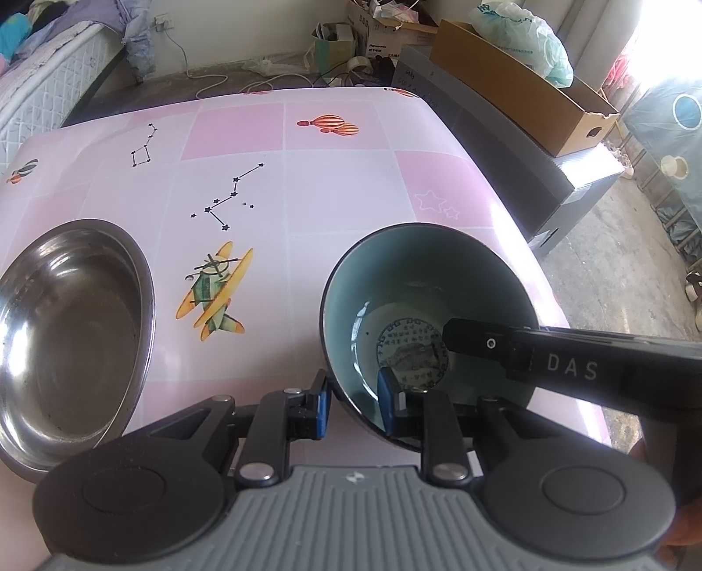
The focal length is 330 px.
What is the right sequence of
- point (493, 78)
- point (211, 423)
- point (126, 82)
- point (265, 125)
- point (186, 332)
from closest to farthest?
1. point (211, 423)
2. point (186, 332)
3. point (265, 125)
4. point (493, 78)
5. point (126, 82)

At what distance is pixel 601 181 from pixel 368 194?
63.1 centimetres

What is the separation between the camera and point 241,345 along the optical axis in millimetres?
193

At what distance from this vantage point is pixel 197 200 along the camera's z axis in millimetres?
239

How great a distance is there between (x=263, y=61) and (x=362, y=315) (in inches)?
62.18

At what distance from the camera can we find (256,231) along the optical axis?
0.232 metres

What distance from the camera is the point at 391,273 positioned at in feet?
0.586

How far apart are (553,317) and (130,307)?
1.041 ft

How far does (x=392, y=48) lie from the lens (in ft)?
3.373

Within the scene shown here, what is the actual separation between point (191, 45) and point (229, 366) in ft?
5.499

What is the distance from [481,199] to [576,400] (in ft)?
0.644

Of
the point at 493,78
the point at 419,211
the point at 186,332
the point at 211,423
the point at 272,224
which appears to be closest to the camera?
the point at 211,423

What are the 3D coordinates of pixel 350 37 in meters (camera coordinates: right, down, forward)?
(-0.011, -1.089, 1.038)

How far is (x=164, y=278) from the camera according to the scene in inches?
8.06

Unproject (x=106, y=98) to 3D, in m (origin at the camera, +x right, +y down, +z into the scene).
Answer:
(-1.232, -1.006, 1.038)

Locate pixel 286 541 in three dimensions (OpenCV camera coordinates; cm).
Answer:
(-1.1, 3.9, 4.2)

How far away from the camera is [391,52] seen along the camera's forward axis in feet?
3.437

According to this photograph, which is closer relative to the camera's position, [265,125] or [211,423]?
[211,423]

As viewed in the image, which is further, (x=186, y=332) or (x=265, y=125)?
(x=265, y=125)

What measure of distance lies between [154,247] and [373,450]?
0.690 feet

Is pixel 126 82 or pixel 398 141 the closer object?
pixel 398 141

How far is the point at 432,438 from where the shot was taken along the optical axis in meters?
0.073

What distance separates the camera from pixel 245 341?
0.194 metres
